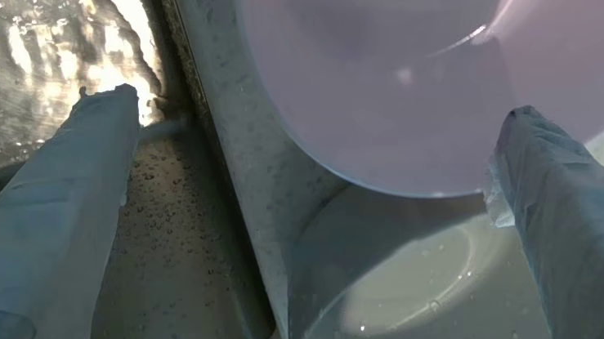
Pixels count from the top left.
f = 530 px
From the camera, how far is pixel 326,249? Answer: 0.187 meters
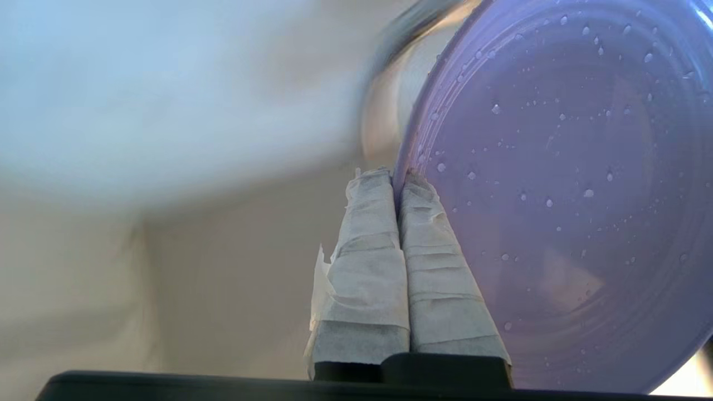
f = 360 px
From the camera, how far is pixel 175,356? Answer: 0.612 meters
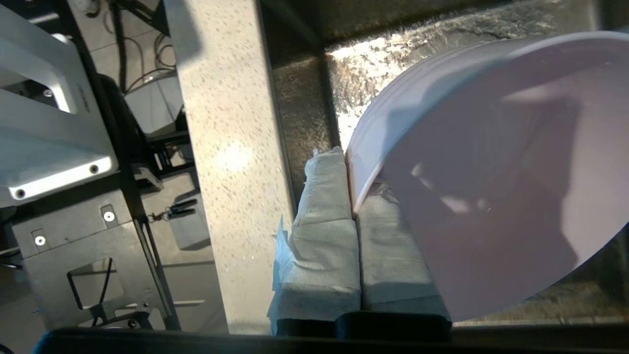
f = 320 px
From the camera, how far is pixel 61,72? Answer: 0.371 meters
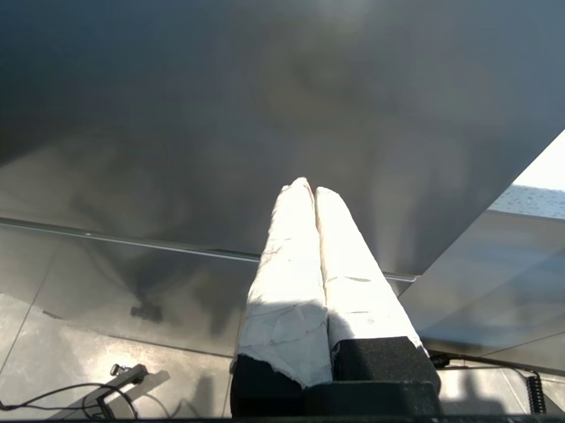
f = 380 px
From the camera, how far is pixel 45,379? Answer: 1.069 meters
